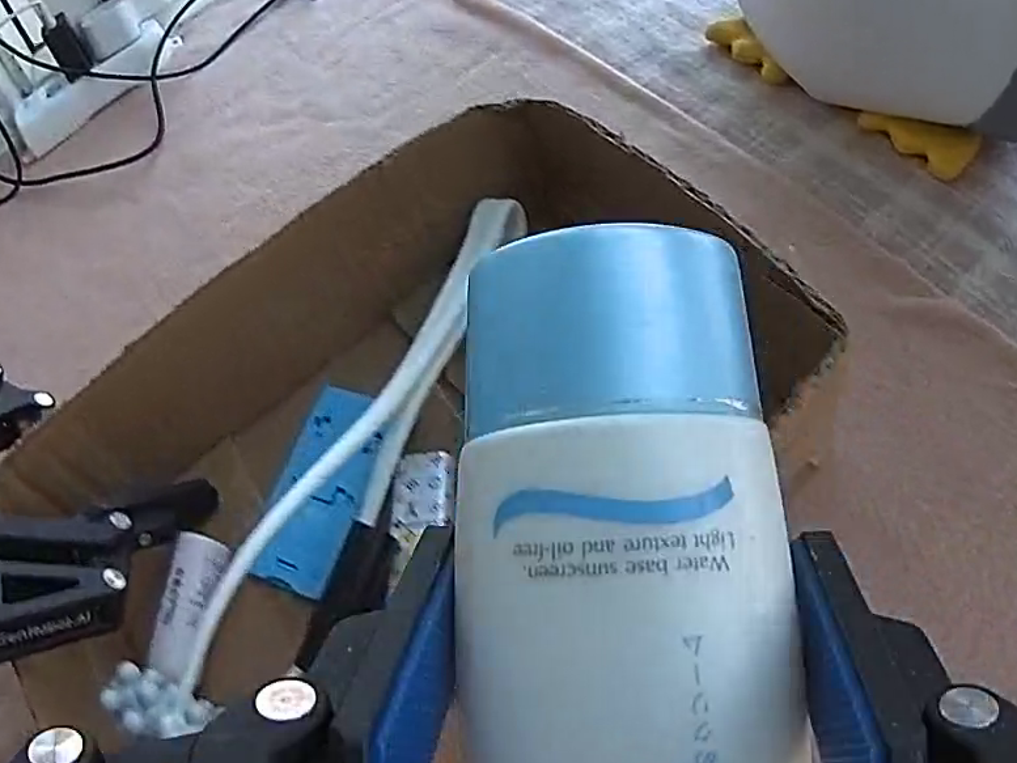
closer: the cardboard box located at (211, 398) or the sunscreen bottle located at (624, 592) = sunscreen bottle
the blue cap located at (589, 321) z distance from camera (centimeters) = 11
the blue cap located at (589, 321) maximum length (centimeters) = 4
